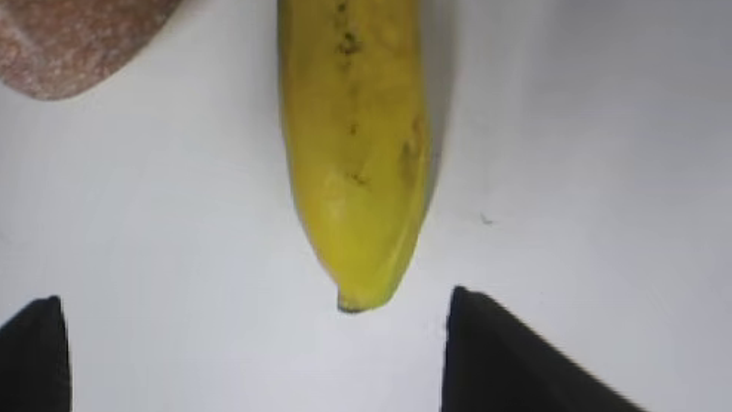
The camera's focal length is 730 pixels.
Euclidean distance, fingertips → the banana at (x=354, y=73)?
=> The banana at (x=354, y=73) is 86 mm away.
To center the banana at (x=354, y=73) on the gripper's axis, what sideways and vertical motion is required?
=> Shift 27 mm right and 25 mm up.
